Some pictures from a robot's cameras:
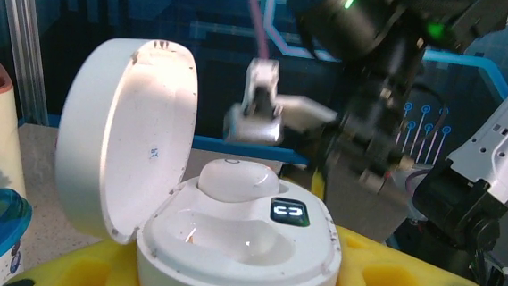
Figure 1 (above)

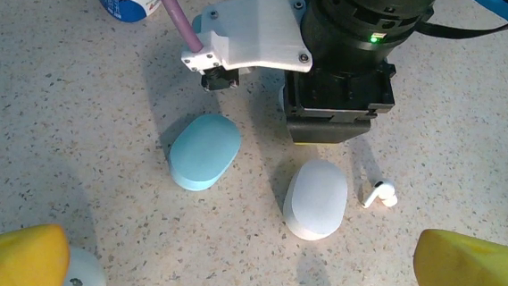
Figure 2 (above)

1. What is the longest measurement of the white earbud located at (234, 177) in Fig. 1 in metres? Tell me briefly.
About 0.02m.
